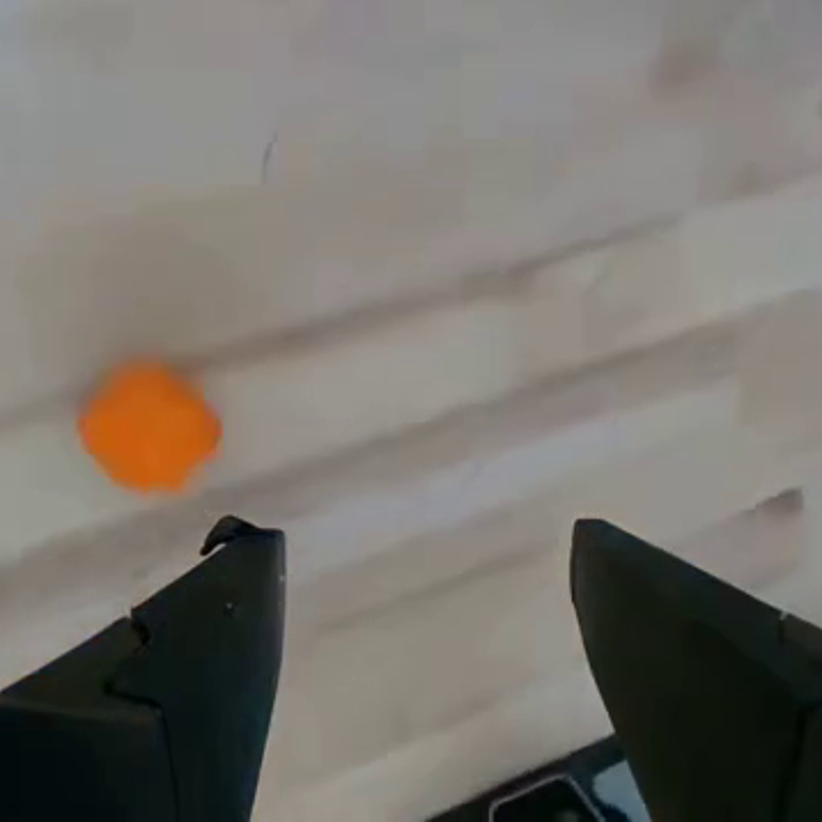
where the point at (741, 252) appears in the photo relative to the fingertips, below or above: above
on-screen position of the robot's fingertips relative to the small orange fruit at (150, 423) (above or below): below
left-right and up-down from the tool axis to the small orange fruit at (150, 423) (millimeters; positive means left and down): [73, 24]
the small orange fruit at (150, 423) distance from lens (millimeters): 225
